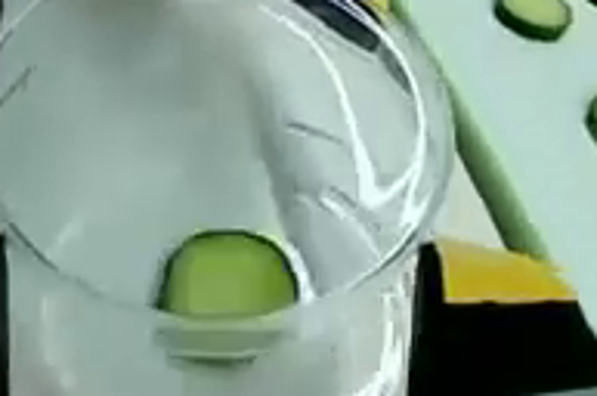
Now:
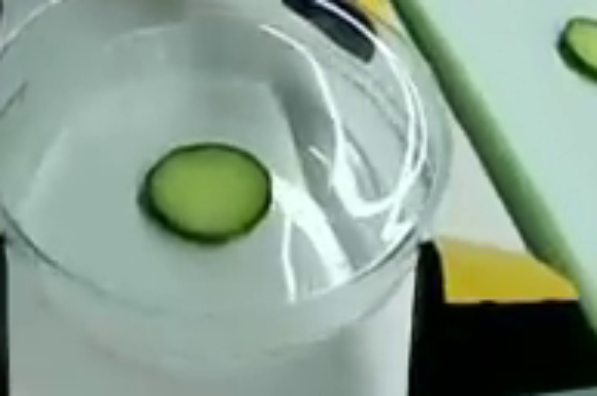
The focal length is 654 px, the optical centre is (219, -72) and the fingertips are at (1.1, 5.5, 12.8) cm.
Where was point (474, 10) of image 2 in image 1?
[501, 79]
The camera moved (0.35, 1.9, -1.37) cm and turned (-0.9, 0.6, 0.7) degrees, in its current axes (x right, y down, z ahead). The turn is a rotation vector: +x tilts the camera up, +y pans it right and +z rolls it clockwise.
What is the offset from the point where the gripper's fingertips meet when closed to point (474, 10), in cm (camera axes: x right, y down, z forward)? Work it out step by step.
In image 1: (501, 79)
Lens distortion: too large to triangulate
Depth: about 22.3 cm
Right of the camera: about 9.2 cm
Down from the camera: about 3.0 cm
From the fingertips = (right, down, depth) - fingertips = (9.2, 3.0, 22.3) - (1.1, 5.5, 12.8) = (8.1, -2.5, 9.5) cm
Between the fingers? no
